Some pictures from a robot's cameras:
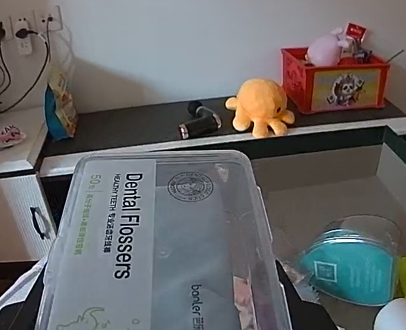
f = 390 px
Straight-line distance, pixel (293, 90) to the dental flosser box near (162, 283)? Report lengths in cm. 126.3
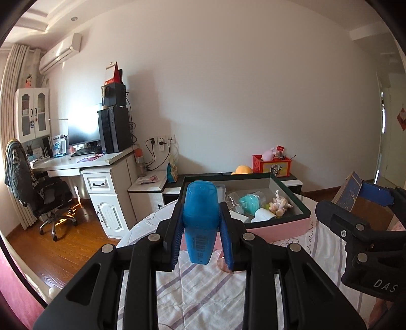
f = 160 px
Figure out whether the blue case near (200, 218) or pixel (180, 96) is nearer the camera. blue case near (200, 218)
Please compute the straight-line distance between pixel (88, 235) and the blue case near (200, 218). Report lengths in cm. 164.9
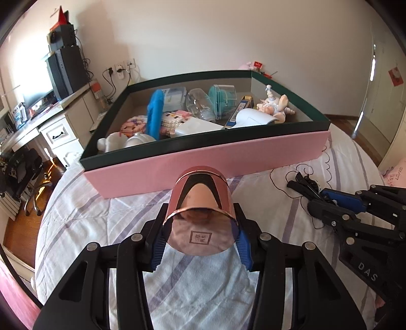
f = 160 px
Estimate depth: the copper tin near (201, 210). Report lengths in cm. 8.2
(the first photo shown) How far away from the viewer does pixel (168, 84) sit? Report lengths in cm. 130.1
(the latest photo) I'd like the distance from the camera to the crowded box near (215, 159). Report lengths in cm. 13.9
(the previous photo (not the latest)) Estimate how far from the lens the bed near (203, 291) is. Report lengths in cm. 18.0
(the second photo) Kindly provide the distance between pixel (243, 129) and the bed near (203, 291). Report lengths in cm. 138.3
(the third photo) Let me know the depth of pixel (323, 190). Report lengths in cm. 12.5
